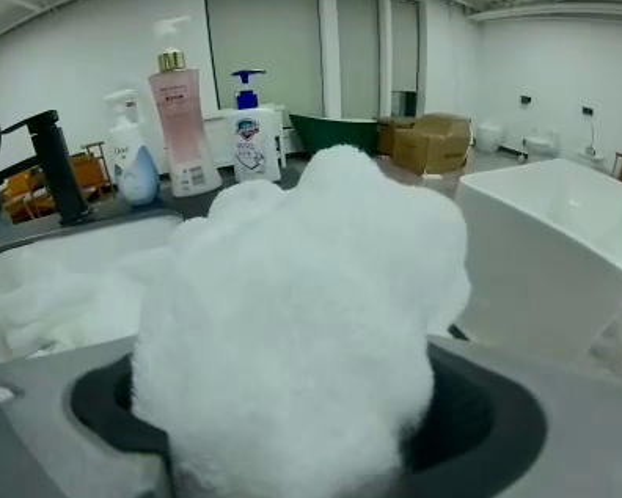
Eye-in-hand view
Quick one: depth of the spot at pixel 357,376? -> About 73 mm.
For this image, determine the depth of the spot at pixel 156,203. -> The spot at pixel 156,203 sits about 323 mm away.
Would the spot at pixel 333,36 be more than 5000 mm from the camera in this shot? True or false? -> False.
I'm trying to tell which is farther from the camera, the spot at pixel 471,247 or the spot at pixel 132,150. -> The spot at pixel 471,247 is further away.
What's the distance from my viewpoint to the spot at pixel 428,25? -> The camera is 2761 mm from the spot at pixel 428,25.
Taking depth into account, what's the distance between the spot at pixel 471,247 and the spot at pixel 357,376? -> It comes to 1055 mm.
